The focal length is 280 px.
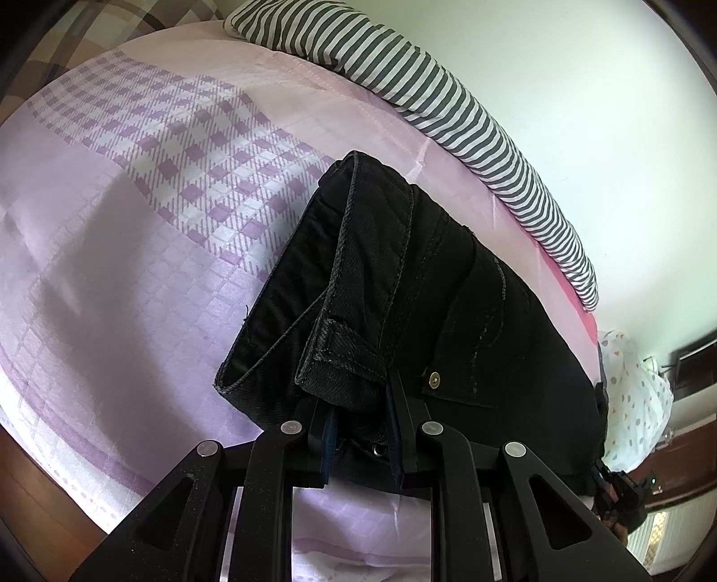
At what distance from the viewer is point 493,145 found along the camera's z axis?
1.087 feet

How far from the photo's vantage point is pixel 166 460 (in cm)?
8.7

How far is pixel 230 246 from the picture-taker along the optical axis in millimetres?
140

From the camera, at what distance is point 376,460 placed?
118 millimetres

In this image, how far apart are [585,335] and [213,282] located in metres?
0.75

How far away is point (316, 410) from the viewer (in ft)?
0.28

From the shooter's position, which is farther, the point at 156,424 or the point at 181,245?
the point at 181,245

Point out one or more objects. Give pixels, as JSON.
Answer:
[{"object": "brass rivet", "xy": [434, 379]}, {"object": "dotted white cloth", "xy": [637, 394]}]

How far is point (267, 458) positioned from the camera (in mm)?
62

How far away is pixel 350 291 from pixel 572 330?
0.56 metres

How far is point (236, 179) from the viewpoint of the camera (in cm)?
15.5

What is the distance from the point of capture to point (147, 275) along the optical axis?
10.9 centimetres

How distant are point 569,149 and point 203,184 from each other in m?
0.66

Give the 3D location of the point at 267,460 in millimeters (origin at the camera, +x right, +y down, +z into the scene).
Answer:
(-24, 41, 61)

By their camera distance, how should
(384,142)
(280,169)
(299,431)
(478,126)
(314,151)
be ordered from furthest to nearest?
(478,126) → (384,142) → (314,151) → (280,169) → (299,431)

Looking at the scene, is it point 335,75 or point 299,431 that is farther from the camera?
point 335,75

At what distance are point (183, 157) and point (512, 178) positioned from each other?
44.4 centimetres

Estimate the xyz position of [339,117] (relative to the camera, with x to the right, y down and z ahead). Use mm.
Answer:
(-22, -196, 245)
